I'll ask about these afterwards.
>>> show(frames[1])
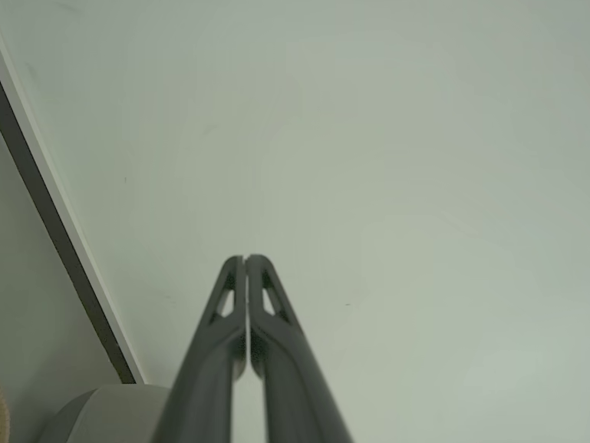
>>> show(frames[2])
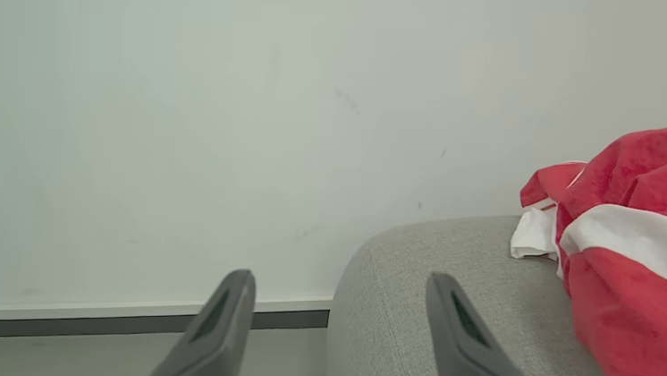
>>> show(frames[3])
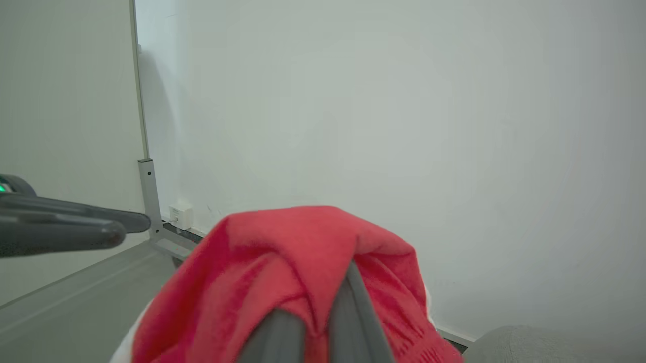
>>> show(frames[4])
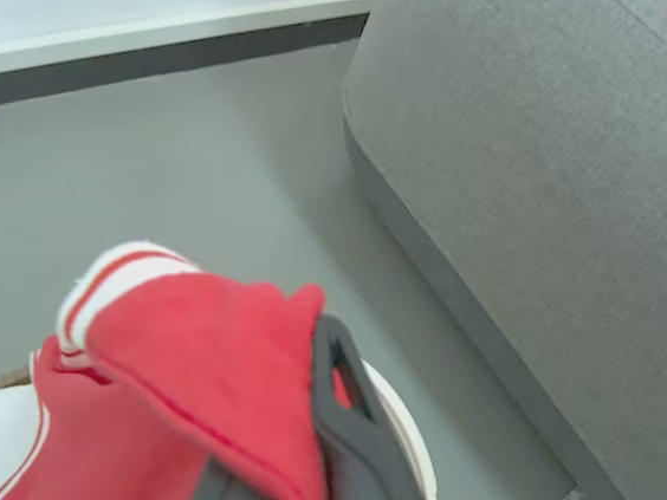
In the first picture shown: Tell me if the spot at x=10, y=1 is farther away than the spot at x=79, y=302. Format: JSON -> {"answer": false}
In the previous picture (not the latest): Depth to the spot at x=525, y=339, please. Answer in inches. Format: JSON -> {"answer_in": 13.3}
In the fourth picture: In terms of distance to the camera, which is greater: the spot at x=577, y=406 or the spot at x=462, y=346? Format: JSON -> {"answer": "spot at x=462, y=346"}
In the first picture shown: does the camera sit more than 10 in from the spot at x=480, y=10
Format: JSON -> {"answer": true}
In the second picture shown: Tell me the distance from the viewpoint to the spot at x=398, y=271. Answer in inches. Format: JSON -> {"answer_in": 15.9}
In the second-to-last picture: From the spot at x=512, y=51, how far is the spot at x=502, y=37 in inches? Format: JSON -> {"answer_in": 1.3}
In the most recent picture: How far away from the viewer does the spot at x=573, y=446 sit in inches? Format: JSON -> {"answer_in": 18.2}
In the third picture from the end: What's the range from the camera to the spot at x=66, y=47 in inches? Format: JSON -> {"answer_in": 24.8}
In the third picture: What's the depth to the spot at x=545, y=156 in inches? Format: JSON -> {"answer_in": 18.2}
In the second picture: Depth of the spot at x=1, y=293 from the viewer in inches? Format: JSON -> {"answer_in": 29.8}
